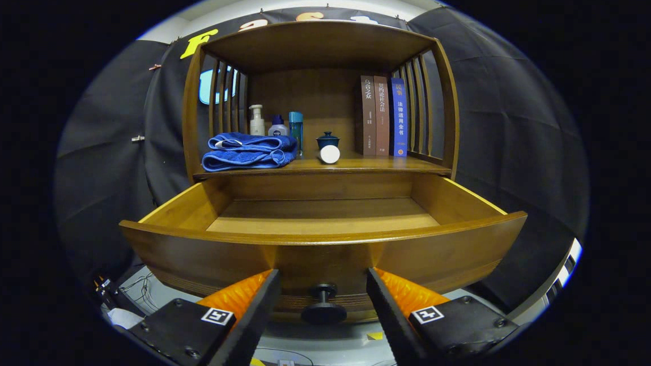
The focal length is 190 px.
Operator: Depth-wise, the blue book at <398, 118> or point <267, 154>: which comes first?
(a) point <267, 154>
(b) the blue book at <398, 118>
Robot: a
Operator: Identify whichever of point <396, 191> and point <436, 253> lies farther from the camera.
(a) point <436, 253>
(b) point <396, 191>
Robot: b
Operator: Say the depth of point <237, 158>.
(a) 462 mm
(b) 657 mm
(c) 325 mm
Robot: c
Operator: Depth reading at point <352, 157>?
(a) 798 mm
(b) 451 mm
Robot: b
Operator: Find the real distance, not the image one, between point <233, 183> and the blue book at <398, 118>.
(a) 493 mm
(b) 276 mm
(c) 155 mm
Robot: a
